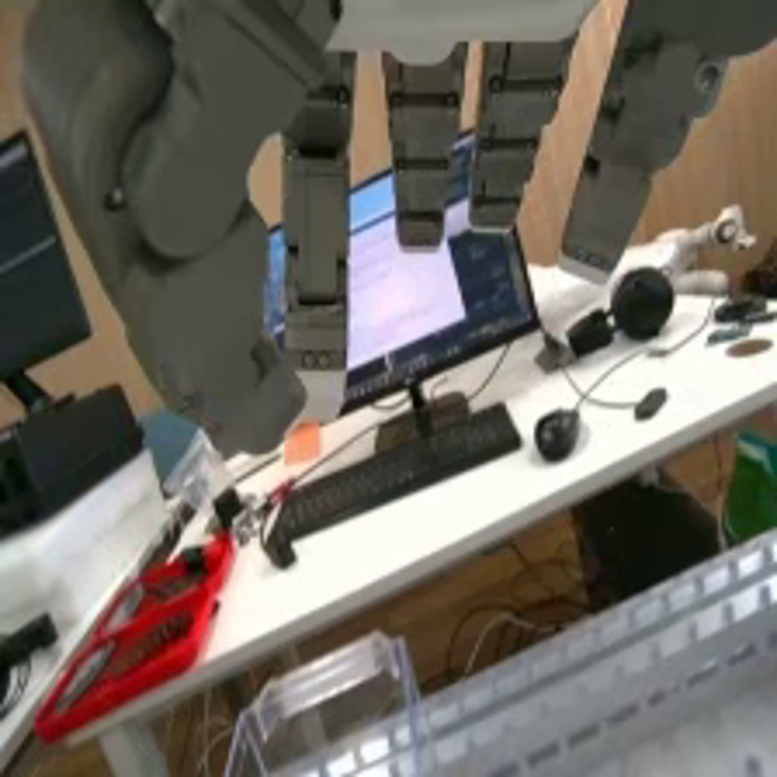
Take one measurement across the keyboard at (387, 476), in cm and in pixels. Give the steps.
True span ≈ 42.7 cm
Edges: (277, 523), (510, 425)
Apparent span = √((510 − 277)² + (523 − 425)²) = 253 px
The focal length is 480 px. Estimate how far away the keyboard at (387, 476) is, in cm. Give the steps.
Depth = focal length × true span / apparent span = 480 × 42.7 / 253 = 81.0 cm
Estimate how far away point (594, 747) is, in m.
0.281
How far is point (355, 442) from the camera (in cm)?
107.6
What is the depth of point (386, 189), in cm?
95.0
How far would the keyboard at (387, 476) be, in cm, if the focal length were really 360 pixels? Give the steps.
Depth = focal length × true span / apparent span = 360 × 42.7 / 253 = 60.8 cm
